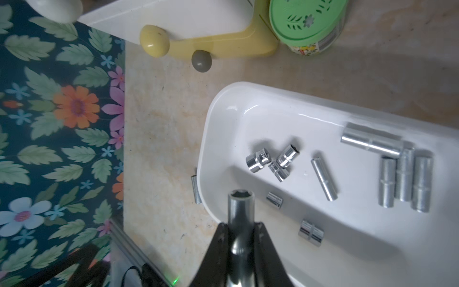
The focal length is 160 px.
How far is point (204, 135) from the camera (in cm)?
18.9
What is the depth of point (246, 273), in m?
0.065
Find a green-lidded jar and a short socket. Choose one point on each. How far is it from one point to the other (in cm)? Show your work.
Green-lidded jar: at (306, 22), depth: about 14.0 cm
Short socket: at (281, 172), depth: about 20.4 cm
Gap across the image: about 13.4 cm
Depth gap = 20.4 - 14.0 = 6.4 cm
Total distance = sqrt(gap across the image^2 + depth gap^2) = sqrt(13.4^2 + 6.4^2) = 14.8 cm
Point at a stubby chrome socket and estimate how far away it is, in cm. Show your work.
Location: (259, 158)
Edge pixels: (247, 166), (269, 154)
Size in the image = sqrt((269 - 247)^2 + (166 - 154)^2) = 25 px
Physical size: about 3.4 cm
Depth = focal length * physical size / size in the image = 160 * 3.4 / 25 = 21.8 cm
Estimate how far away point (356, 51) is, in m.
0.164
